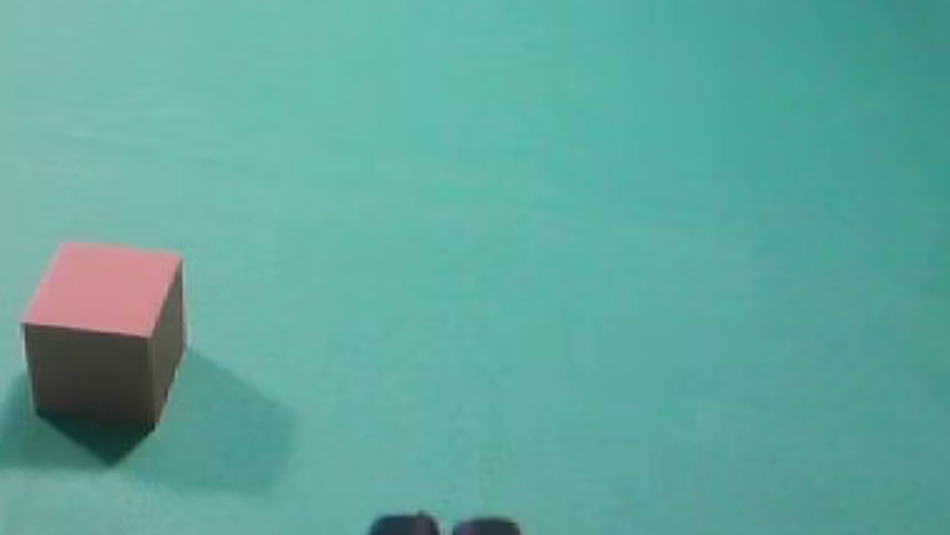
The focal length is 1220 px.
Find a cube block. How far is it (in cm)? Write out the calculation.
Location: (106, 331)
Endpoints: (84, 421), (122, 245)
Size in pixels = √((122 - 84)² + (421 - 245)²) = 180 px
Physical size ≈ 4.3 cm
Distance from the camera = focal length · physical size / size in pixels = 1220 · 4.3 / 180 = 29.1 cm
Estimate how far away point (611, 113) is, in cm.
41.6
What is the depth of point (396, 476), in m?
0.286
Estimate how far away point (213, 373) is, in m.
0.309
